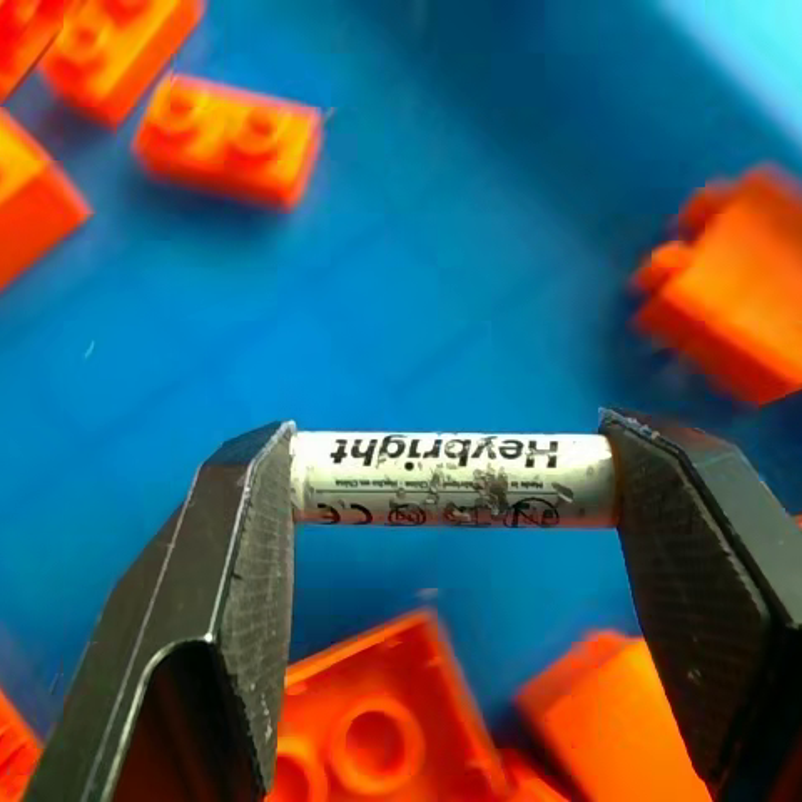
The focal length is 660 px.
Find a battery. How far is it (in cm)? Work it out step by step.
Location: (445, 477)
Edges: (451, 526), (452, 434)
Apparent span = √((452 − 451)² + (526 − 434)²) = 92 px
Real span ≈ 1.4 cm
Distance = focal length × real span ÷ apparent span = 660 × 1.4 ÷ 92 = 10.0 cm
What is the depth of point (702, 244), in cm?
11.6
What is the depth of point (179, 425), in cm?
12.3
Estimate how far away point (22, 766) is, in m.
0.101
